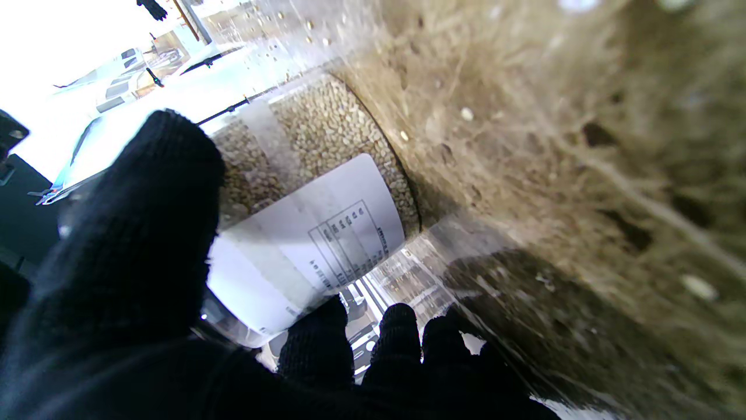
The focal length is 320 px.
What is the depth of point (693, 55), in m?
0.030
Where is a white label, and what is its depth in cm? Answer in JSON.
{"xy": [317, 240], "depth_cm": 10.1}
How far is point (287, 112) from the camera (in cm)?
10.1
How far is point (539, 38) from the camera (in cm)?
4.2
